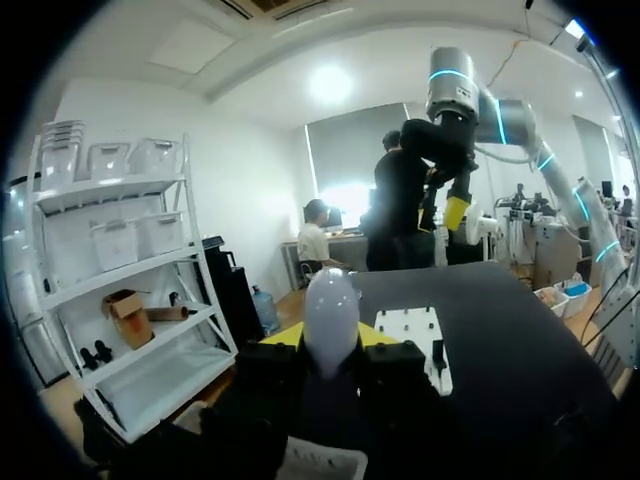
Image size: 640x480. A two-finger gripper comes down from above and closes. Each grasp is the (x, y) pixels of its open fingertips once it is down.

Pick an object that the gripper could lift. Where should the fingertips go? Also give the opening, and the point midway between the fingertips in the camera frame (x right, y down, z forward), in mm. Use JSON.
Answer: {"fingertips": [[426, 364], [449, 361]], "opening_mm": 42, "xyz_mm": [192, 209, 293]}

